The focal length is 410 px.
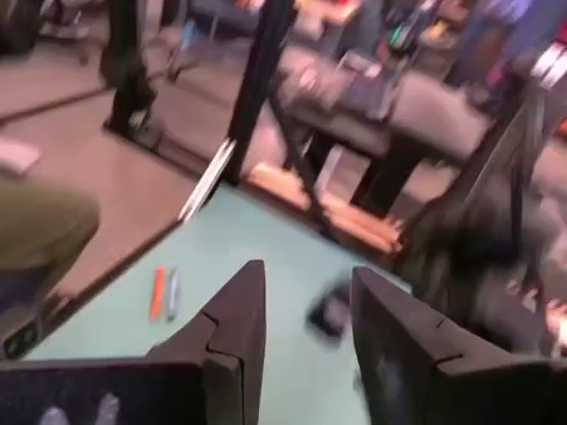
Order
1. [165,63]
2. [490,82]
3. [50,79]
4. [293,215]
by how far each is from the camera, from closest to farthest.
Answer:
1. [293,215]
2. [490,82]
3. [50,79]
4. [165,63]

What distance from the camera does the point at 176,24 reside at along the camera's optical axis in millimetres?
3115

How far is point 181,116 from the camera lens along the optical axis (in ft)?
9.326

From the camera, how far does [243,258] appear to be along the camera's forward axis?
64.1 centimetres

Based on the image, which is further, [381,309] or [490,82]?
[490,82]

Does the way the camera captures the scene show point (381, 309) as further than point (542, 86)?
No

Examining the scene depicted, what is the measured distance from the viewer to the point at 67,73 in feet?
9.046

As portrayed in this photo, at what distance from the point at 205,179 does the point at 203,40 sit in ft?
8.718

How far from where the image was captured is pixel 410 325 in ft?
0.235

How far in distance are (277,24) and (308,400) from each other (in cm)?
51.7

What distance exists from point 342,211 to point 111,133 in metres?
0.494

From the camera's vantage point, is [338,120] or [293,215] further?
[338,120]

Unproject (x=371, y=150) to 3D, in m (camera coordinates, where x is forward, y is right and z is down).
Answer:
(1.060, 0.227, -0.160)

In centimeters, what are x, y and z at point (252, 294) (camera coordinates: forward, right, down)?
(8.5, -0.7, 1.7)

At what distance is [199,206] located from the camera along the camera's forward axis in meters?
0.696

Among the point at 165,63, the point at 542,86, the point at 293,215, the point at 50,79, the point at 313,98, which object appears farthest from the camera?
the point at 165,63

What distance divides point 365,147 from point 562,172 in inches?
179.73

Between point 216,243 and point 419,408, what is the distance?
599 millimetres

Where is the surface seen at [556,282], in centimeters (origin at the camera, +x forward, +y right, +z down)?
(275.8, 183.7, 47.0)

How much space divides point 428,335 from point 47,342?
0.480m

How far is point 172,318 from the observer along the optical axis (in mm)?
515

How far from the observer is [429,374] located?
0.062 metres

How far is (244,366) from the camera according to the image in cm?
7.1
